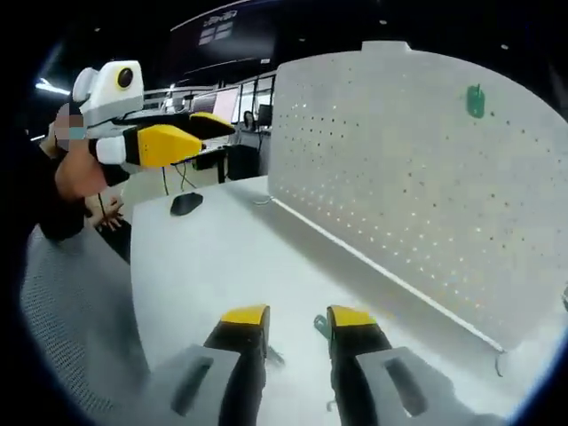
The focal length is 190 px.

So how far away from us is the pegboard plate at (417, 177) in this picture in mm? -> 218 mm.
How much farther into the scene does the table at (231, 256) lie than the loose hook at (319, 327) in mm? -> 105 mm.
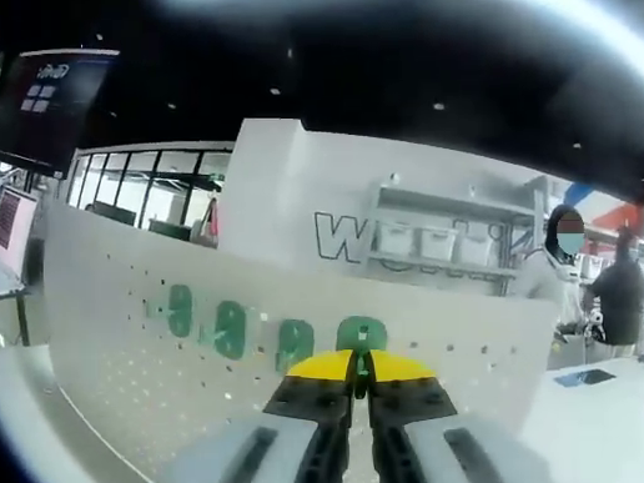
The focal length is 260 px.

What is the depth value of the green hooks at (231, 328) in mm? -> 182 mm.
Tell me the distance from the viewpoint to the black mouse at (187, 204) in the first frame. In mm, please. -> 406 mm.
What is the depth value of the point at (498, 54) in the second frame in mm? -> 1287 mm.
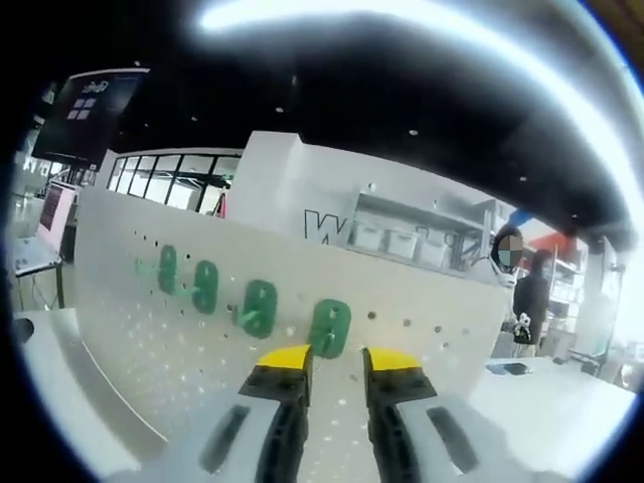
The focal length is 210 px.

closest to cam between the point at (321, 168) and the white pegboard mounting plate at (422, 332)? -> The white pegboard mounting plate at (422, 332).
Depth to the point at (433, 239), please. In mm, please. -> 2517 mm.
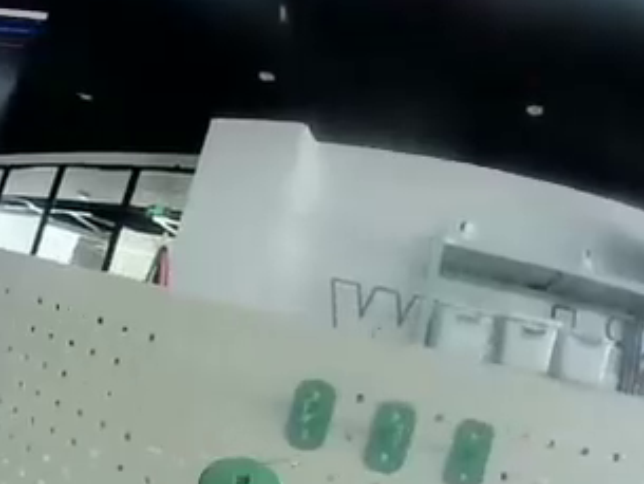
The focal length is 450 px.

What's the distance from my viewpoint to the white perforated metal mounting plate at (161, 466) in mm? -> 269 mm.
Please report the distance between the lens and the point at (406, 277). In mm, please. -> 2718 mm.
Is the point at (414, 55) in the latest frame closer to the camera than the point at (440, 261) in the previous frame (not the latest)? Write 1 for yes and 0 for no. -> 0
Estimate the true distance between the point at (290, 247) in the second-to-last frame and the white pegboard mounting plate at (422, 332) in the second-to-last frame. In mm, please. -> 113 mm.
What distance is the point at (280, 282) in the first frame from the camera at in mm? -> 267 mm.
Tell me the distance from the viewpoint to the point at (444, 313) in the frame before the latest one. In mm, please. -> 136 mm.
